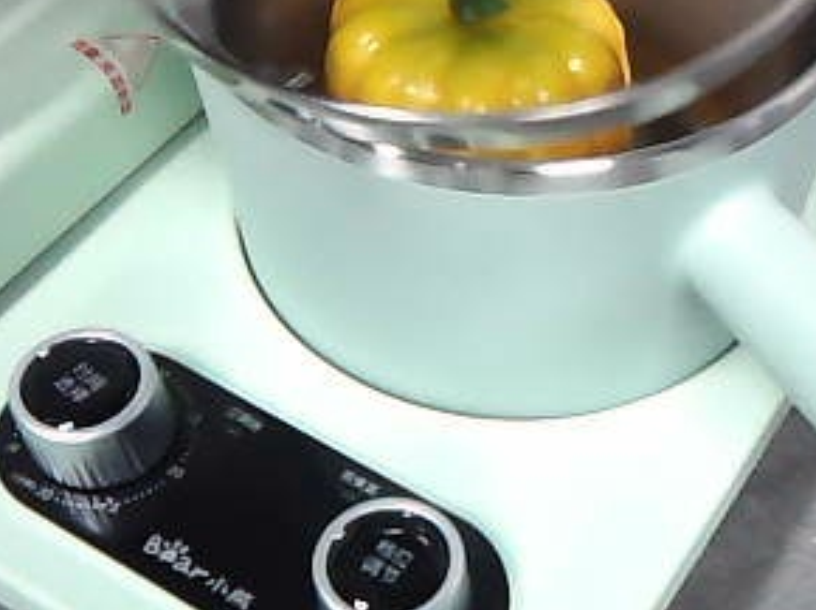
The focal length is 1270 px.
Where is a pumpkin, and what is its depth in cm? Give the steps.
Position in the image: (474, 35)
Opposite edges: (330, 21), (620, 21)
Apparent span = 620 - 330 = 290 px
True span ≈ 7.5 cm
Depth = focal length · true span / apparent span = 1270 · 7.5 / 290 = 32.8 cm
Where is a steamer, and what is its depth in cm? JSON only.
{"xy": [530, 257], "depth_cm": 26.3}
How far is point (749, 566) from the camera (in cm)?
36.0
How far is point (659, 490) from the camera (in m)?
0.306
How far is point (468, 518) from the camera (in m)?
0.301
